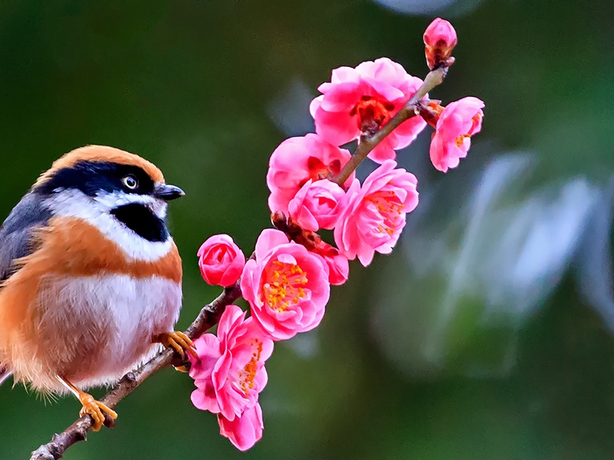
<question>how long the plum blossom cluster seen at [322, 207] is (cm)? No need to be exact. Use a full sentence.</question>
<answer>Along its longest axis, the plum blossom cluster seen at [322, 207] measures 11 cm.</answer>
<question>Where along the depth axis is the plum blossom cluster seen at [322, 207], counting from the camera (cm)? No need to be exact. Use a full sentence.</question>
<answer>Measured from the camera, the plum blossom cluster seen at [322, 207] is 26 cm away.</answer>
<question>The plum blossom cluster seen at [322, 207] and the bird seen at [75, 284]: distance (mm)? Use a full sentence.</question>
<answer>In the real scene, the plum blossom cluster seen at [322, 207] and the bird seen at [75, 284] are separated by 96 mm, point to point.</answer>
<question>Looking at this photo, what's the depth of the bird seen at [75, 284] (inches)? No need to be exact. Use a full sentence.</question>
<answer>The distance from the camera to the bird seen at [75, 284] is 13 in.</answer>
